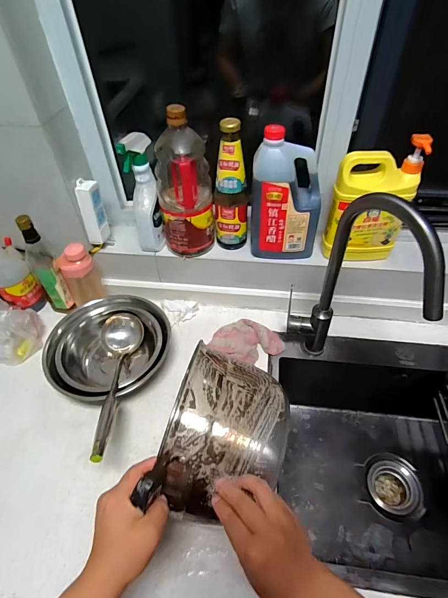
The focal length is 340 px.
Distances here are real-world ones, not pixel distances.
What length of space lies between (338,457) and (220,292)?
483 mm

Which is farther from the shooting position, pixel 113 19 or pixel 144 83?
pixel 144 83

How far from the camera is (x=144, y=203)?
0.704 metres

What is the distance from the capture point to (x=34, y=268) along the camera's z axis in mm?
743

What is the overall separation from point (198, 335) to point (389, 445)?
538 mm

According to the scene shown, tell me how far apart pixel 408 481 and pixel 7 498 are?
2.585ft

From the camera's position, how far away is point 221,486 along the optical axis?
1.271 ft

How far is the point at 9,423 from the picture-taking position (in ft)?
2.154

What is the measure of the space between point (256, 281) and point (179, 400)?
0.467m

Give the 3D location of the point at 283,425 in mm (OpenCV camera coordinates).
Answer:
(77, 165, 446)

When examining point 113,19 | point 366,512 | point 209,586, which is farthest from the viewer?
point 113,19

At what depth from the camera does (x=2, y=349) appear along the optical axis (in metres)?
0.739

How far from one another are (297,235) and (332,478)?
0.552m

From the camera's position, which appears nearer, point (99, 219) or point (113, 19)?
point (99, 219)

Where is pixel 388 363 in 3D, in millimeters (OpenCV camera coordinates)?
(356, 140, 740)

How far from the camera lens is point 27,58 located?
60.4 cm

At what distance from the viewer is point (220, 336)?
756 millimetres

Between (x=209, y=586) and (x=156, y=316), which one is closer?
(x=209, y=586)

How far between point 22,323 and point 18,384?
0.127 metres

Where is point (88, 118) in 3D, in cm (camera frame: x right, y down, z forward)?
(-27.0, -35.9, 67.9)

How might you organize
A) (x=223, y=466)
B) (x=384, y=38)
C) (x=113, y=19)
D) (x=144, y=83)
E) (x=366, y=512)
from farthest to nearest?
(x=144, y=83)
(x=113, y=19)
(x=366, y=512)
(x=384, y=38)
(x=223, y=466)

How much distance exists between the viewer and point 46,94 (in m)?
0.644

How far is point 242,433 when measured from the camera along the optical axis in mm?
417
